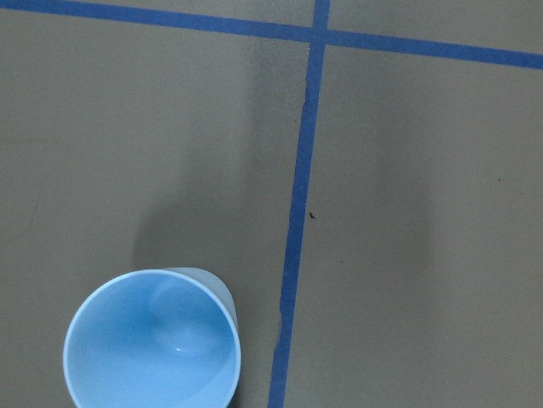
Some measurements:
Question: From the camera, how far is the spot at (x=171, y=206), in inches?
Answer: Its depth is about 10.1 in.

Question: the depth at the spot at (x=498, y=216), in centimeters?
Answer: Approximately 25.8 cm.

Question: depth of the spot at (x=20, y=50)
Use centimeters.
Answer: It's 25.9 cm away.

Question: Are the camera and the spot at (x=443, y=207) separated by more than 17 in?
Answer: no

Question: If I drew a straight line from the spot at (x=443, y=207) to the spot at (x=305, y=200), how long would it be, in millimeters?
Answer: About 90 mm apart.

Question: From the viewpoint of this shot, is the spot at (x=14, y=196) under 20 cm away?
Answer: no

